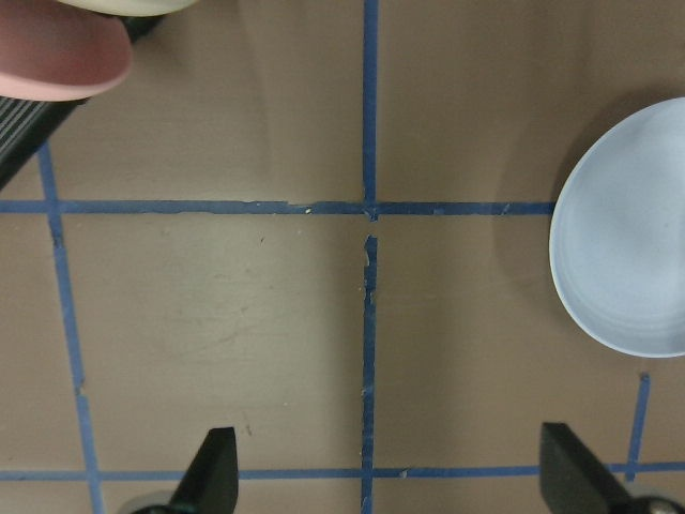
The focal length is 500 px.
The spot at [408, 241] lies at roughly 391 millimeters from the camera.
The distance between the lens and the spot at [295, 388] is 420 millimeters.
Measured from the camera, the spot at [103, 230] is 380 millimeters away.
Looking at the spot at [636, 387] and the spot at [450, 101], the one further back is the spot at [636, 387].
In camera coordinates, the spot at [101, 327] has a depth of 400 millimeters.
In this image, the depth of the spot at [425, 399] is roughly 427 millimeters.
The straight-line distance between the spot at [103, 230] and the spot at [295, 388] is 198 millimeters.
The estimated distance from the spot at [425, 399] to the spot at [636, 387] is 185 millimeters.
